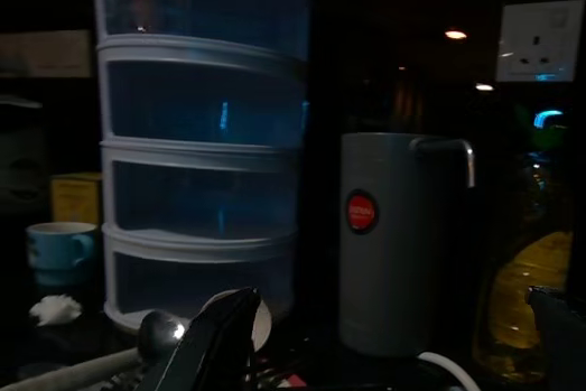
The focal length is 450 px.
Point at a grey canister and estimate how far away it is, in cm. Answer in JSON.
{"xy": [385, 242], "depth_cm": 46.9}
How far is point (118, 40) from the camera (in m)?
0.444
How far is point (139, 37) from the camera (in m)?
0.436
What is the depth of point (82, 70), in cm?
85.2
